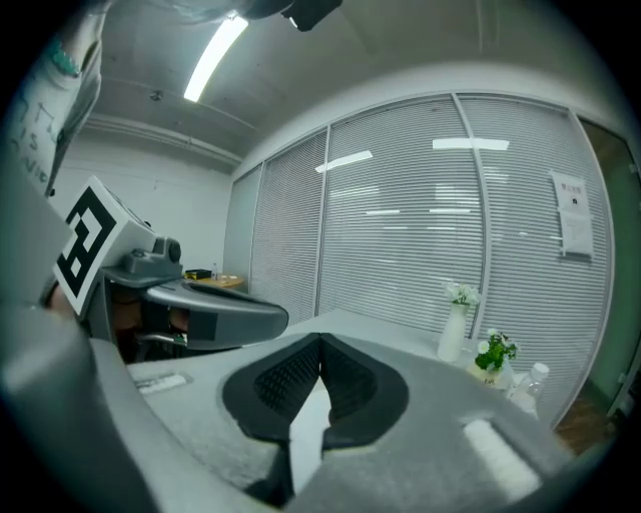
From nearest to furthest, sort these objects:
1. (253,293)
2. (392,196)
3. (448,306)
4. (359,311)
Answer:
(448,306) → (392,196) → (359,311) → (253,293)

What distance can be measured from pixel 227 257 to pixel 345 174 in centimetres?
230.5

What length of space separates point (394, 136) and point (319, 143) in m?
0.724

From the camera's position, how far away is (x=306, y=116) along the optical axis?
141.7 cm

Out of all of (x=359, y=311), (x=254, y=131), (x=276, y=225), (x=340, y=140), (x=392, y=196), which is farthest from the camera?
(x=254, y=131)

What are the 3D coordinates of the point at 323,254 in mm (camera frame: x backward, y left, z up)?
(-1207, -12, 12)

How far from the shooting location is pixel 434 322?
714mm

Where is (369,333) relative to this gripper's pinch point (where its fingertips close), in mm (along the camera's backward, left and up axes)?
(-604, -252, -342)

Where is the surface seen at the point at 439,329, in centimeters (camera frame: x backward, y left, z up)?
(-68.9, -67.6, -41.7)

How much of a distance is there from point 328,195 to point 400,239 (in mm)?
681

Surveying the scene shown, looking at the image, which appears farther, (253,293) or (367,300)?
(253,293)

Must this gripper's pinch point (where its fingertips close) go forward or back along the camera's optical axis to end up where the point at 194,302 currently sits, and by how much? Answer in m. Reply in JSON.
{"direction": "back", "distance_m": 0.037}

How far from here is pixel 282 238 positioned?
1503mm

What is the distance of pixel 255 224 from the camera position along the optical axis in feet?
6.071

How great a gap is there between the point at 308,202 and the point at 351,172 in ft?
1.480

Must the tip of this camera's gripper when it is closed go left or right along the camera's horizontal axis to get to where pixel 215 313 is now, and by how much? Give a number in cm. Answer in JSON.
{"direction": "left", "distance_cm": 5.5}

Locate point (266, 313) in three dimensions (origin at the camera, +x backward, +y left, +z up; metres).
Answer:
(-0.103, 0.040, -0.041)

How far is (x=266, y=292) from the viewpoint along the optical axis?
63.96 inches

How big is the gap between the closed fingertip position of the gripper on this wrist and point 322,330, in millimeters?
685

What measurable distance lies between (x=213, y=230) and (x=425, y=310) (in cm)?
313.5

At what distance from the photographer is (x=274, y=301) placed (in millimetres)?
1534

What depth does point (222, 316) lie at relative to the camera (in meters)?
0.078

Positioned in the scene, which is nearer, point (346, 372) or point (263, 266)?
point (346, 372)

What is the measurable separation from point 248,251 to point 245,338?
6.715ft

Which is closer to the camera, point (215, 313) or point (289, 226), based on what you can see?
point (215, 313)

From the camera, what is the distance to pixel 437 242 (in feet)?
2.426

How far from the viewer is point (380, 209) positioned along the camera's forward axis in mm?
951
